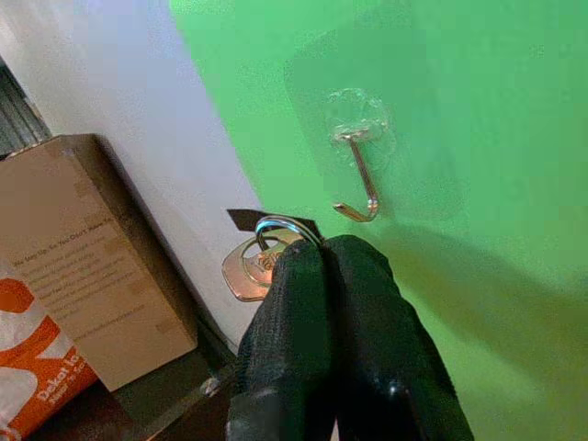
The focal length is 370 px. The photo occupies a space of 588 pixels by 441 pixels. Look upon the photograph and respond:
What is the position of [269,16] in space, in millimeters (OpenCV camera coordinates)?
(-7, -54, 99)

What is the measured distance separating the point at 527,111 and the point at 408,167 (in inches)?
1.13

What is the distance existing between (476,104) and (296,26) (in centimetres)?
5.0

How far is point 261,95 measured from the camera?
0.12m

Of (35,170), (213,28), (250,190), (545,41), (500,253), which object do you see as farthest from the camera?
(35,170)

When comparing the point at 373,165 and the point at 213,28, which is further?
the point at 213,28

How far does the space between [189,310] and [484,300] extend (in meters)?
0.62

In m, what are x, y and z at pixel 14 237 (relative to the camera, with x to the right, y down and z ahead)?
(-0.398, 0.030, 0.525)

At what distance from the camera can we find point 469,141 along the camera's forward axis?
0.07 m

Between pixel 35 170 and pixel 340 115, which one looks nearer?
pixel 340 115

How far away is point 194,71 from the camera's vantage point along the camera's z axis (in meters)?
0.16

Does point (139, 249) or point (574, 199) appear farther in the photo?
point (139, 249)

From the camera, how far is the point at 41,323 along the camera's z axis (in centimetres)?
58.7

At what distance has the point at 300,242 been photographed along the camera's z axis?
10.2 cm

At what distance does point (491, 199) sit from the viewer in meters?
0.07

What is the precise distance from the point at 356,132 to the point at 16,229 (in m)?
0.59

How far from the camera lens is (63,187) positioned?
20.52 inches

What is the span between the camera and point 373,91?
8.4 cm

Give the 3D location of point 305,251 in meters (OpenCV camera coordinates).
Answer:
(0.003, 0.009, 0.092)

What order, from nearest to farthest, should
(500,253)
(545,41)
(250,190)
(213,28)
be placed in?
(545,41), (500,253), (213,28), (250,190)

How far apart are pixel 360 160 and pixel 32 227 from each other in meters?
0.58

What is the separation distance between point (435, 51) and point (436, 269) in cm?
5.4

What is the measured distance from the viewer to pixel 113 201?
561 millimetres
